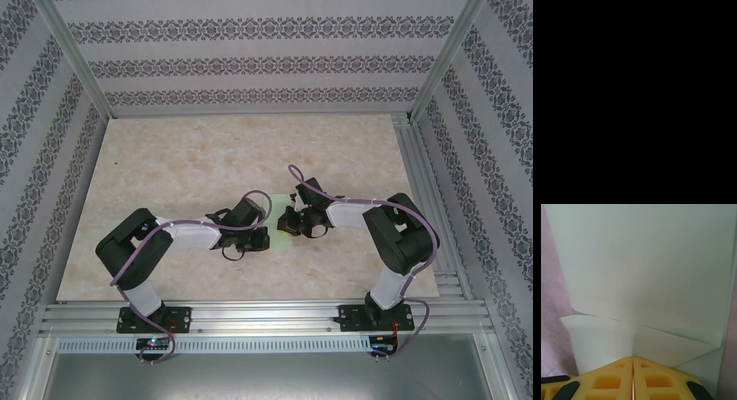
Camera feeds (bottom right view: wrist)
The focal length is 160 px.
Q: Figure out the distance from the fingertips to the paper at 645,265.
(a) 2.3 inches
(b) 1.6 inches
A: a
